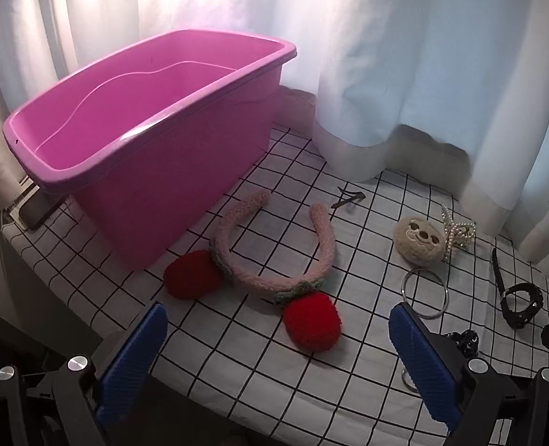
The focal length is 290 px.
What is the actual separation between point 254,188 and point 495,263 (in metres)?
0.40

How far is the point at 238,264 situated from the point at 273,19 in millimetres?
392

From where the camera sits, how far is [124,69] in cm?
37.0

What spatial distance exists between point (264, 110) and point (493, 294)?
432mm

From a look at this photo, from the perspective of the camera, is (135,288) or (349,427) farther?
(135,288)

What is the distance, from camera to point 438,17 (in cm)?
27.8

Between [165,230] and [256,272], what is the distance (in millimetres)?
120

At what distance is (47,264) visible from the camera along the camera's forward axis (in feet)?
1.04

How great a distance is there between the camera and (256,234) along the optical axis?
0.38m

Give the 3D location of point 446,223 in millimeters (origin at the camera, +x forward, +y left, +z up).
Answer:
(393, -265, -1)

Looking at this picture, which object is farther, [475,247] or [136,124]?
[136,124]

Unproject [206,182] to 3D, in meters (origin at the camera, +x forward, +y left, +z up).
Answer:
(0.353, 0.085, 0.050)

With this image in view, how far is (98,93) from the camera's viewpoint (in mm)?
350

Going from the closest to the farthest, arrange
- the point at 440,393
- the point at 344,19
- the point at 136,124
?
the point at 440,393 → the point at 344,19 → the point at 136,124

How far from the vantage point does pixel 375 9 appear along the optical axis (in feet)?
0.83

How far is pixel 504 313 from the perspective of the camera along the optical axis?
30.5 centimetres

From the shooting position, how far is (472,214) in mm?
411

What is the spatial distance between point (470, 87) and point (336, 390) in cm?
45.0

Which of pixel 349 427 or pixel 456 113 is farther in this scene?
pixel 456 113

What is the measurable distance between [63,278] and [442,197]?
0.61 m

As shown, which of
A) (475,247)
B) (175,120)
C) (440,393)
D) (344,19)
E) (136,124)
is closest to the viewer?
(440,393)

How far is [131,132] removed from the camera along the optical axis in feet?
0.65

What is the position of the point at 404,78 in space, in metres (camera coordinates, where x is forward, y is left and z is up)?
(0.339, -0.181, 0.202)
